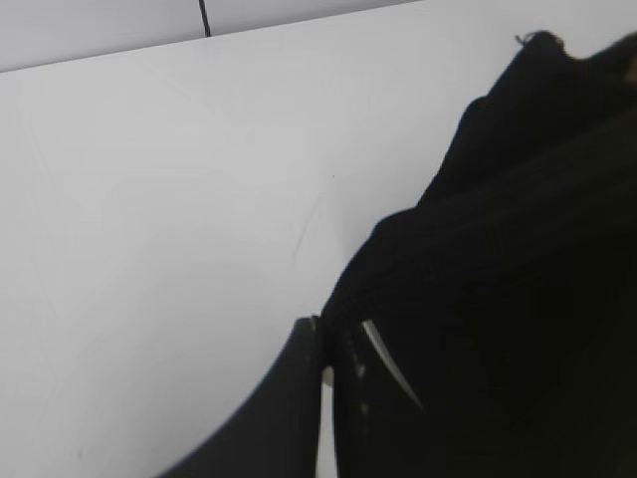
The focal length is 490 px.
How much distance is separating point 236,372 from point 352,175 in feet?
0.553

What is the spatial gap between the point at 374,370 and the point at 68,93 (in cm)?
44.6

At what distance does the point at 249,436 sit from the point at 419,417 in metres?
0.027

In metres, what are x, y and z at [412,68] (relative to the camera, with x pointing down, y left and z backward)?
(-0.140, -0.082, -0.439)

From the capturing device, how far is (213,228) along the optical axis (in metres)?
0.350

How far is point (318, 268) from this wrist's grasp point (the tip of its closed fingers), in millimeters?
209

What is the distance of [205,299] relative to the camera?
320mm

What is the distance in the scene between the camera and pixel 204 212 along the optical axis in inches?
14.10

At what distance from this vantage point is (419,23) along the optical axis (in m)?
0.475

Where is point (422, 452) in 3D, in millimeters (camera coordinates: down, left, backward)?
(31, -14, -67)

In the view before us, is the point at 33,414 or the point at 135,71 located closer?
the point at 33,414

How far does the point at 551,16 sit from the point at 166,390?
473 mm

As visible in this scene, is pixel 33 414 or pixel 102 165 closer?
pixel 33 414

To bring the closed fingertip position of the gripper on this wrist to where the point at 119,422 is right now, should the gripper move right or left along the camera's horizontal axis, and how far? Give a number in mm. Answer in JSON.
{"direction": "left", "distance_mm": 116}

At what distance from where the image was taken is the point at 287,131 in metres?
0.399

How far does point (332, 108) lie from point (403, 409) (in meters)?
0.360

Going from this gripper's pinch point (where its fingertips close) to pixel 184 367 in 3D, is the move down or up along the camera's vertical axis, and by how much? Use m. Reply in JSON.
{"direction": "down", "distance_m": 0.054}

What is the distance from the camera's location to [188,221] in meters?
0.355

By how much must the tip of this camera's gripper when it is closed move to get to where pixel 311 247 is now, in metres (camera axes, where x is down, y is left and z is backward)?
(-0.017, 0.009, -0.219)

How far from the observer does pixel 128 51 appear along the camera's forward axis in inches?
18.59

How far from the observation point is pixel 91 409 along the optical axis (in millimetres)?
284

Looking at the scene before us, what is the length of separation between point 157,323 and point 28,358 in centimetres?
7.9

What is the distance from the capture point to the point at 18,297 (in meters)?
0.329

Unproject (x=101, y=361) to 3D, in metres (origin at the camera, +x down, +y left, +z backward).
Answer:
(0.084, 0.134, -0.300)
